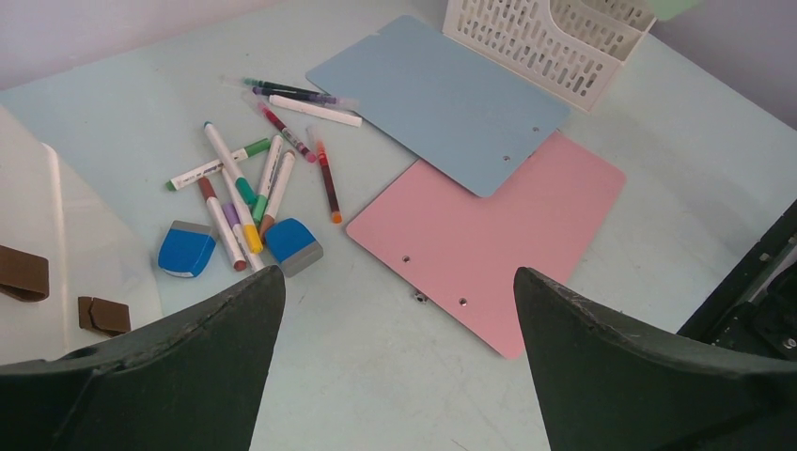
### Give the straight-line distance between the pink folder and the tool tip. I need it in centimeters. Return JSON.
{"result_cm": 30.2}

